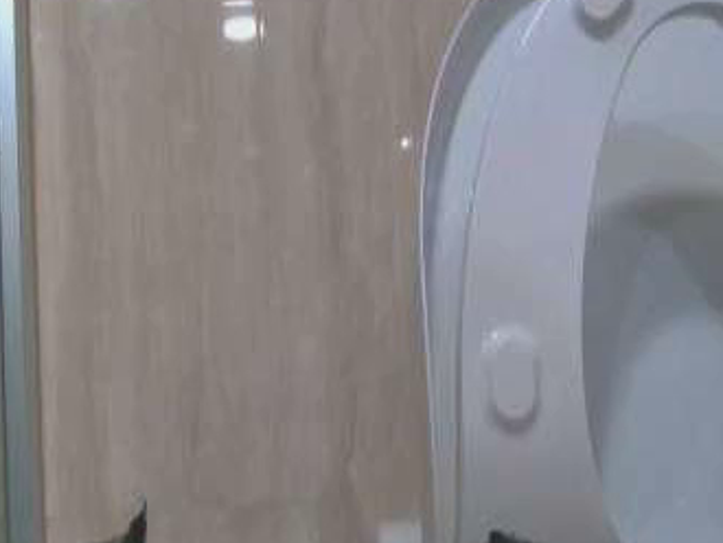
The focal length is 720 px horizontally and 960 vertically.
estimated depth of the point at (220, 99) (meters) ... 0.780
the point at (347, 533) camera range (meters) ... 0.721
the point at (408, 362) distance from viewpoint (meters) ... 0.753
